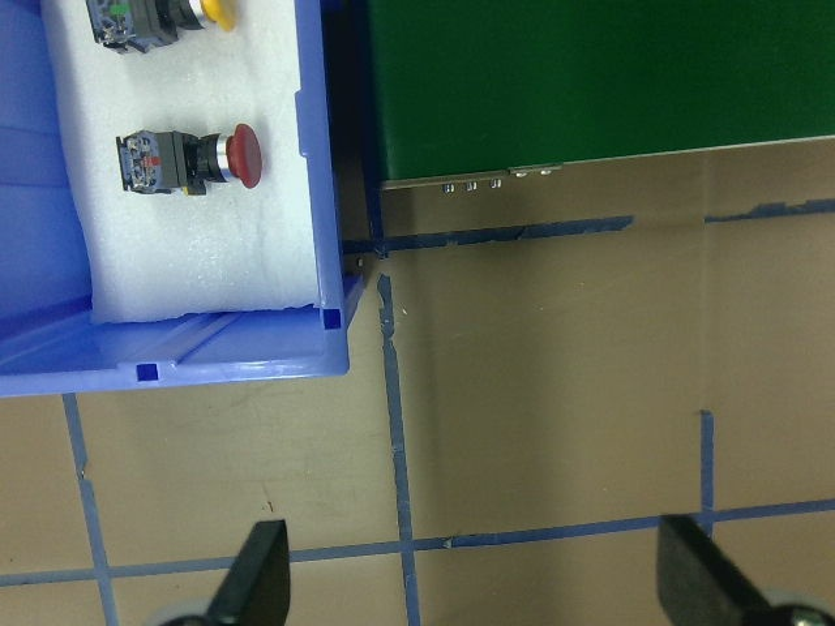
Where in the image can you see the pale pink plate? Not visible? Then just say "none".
none

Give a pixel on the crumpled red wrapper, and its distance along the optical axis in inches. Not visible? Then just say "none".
none

